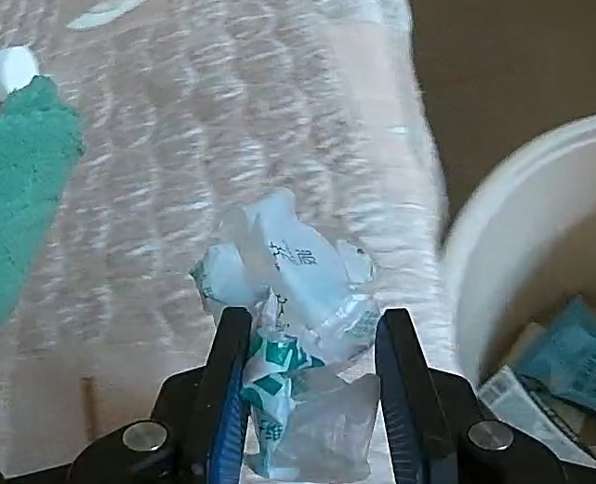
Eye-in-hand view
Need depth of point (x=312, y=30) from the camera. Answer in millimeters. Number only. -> 312
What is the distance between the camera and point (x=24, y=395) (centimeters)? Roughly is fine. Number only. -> 24
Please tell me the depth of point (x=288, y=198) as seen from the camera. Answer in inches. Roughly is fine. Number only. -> 6
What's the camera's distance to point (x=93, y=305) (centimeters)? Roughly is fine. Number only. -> 25
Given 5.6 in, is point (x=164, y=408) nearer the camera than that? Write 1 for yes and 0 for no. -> 1
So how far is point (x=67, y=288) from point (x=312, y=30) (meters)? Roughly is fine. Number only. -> 0.19
